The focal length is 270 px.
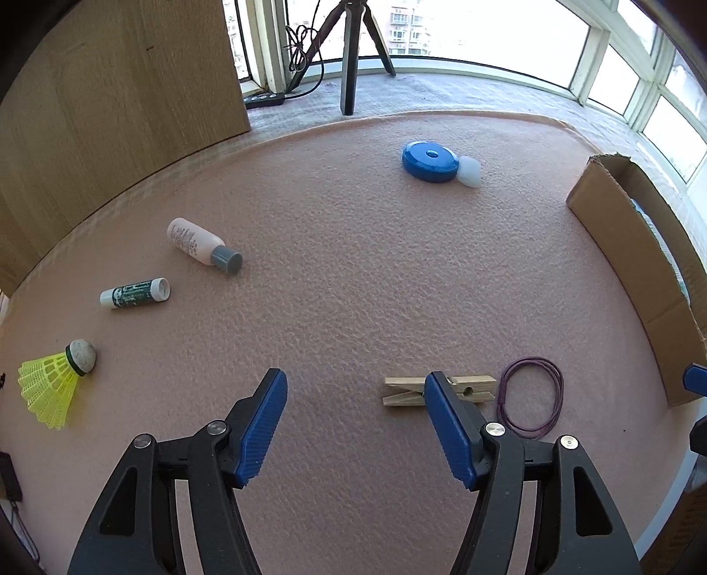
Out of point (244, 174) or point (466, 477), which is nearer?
point (466, 477)

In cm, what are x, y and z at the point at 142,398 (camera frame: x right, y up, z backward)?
(-13.8, -6.3, -12.9)

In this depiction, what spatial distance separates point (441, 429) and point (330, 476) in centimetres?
6.5

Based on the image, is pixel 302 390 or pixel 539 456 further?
pixel 302 390

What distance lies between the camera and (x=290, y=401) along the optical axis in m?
0.134

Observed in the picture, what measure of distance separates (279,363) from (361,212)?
0.117 m

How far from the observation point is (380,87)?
31.0 cm

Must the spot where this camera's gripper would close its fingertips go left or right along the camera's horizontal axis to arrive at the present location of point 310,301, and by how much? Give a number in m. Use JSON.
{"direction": "left", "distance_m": 0.026}

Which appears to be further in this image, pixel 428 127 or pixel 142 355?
pixel 428 127

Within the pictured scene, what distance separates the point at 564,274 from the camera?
0.167 metres

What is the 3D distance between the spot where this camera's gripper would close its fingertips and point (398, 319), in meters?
0.042

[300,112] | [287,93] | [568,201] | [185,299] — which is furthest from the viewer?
[287,93]

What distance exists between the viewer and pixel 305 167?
21.3 cm

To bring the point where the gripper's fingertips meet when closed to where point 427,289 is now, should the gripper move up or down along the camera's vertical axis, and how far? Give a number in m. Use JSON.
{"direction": "up", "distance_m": 0.042}

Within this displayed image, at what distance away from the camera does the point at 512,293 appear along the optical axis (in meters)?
0.160

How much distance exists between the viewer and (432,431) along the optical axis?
0.126 metres

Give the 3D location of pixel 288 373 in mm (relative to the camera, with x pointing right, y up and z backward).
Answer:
(-36, -38, -140)

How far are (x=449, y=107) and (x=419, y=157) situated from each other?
176 millimetres

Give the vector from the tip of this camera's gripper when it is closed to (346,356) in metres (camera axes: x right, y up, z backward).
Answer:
(-0.005, 0.006, -0.014)

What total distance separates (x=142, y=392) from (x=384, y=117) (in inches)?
13.24

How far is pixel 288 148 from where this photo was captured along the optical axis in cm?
22.7

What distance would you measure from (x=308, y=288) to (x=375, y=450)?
3.93 inches

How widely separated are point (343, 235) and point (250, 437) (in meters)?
0.139

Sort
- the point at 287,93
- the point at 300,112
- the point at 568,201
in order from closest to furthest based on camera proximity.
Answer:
1. the point at 568,201
2. the point at 300,112
3. the point at 287,93

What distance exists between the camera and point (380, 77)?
1.091 ft

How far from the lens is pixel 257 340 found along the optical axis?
0.485 feet

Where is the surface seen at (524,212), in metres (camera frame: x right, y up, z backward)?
(0.147, 0.077, -0.194)
